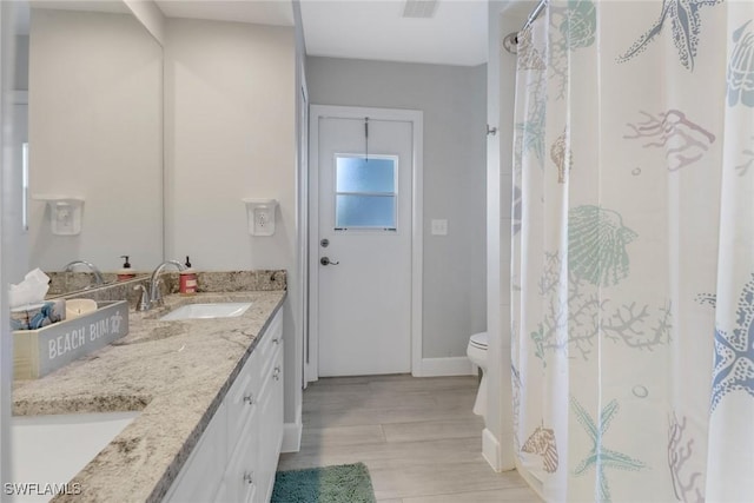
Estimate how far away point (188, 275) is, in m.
1.80
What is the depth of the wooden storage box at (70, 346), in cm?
81.2
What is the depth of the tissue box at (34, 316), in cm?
81.1
